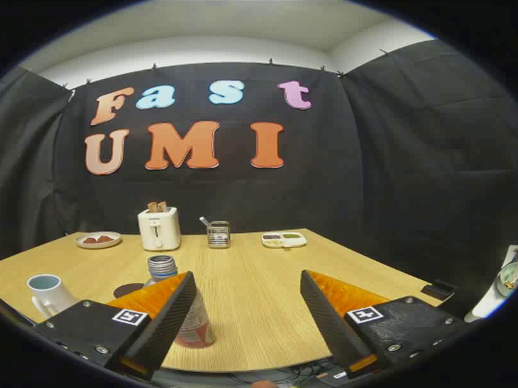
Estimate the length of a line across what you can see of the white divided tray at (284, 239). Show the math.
Physical size ≈ 16.9 cm
Edges: (261, 240), (305, 238)
Size in the image = √((305 - 261)² + (240 - 238)²) = 44 px
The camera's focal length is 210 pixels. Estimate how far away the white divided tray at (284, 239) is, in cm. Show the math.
Depth = focal length · physical size / size in the image = 210 · 16.9 / 44 = 80.7 cm
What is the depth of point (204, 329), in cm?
20.8
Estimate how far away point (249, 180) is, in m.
0.965
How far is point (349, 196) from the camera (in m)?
0.991
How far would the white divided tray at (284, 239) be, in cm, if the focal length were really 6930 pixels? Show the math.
Depth = focal length · physical size / size in the image = 6930 · 16.9 / 44 = 2661.7 cm
